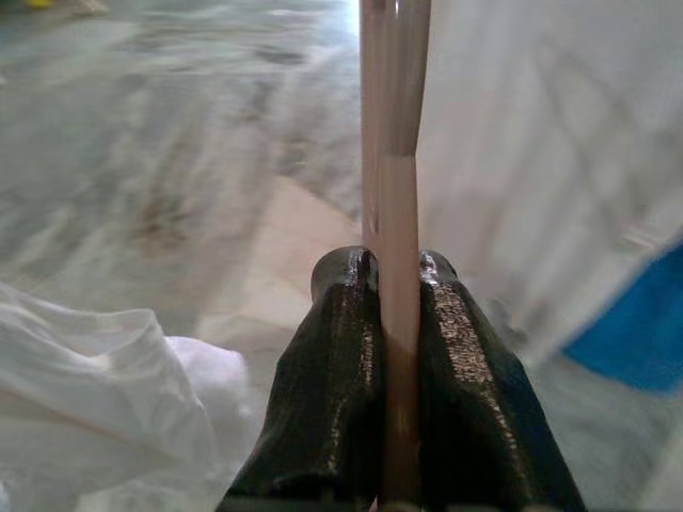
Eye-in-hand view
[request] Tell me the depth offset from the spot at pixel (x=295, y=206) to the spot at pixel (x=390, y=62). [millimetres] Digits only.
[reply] -943
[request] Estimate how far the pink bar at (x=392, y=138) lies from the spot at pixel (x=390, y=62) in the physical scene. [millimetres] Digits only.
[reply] 12
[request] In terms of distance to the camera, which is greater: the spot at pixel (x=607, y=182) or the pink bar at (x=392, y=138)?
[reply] spot at pixel (x=607, y=182)
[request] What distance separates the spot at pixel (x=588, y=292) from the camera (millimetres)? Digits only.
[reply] 531
